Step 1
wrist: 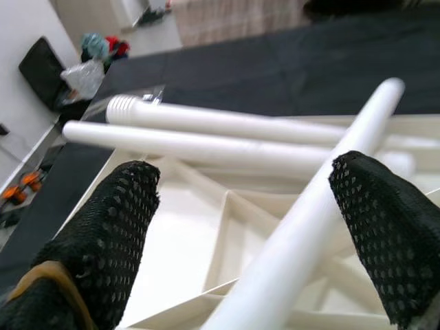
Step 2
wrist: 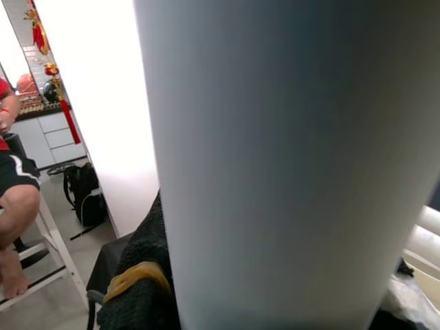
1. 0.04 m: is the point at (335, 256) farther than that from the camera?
Yes.
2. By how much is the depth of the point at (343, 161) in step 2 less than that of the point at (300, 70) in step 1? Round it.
0.42 m.
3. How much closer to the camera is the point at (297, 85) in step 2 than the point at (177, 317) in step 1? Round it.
0.15 m.
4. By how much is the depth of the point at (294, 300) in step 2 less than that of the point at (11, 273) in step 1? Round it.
0.21 m.
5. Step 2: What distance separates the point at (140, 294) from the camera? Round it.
0.06 m.
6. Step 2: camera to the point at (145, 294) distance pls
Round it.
0.06 m.
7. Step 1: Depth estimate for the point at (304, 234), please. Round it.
0.17 m.
